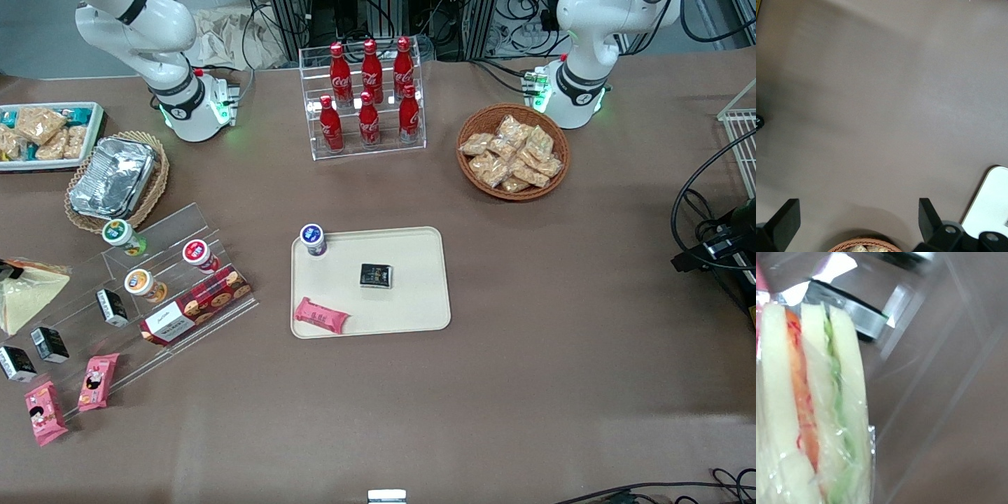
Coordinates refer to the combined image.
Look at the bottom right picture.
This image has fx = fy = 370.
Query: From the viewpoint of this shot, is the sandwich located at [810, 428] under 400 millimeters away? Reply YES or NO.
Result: YES
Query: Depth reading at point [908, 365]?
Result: 469 millimeters
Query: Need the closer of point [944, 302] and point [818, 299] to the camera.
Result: point [818, 299]
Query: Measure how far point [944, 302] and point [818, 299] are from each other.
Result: 201 millimeters
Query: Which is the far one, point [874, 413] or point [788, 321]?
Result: point [874, 413]
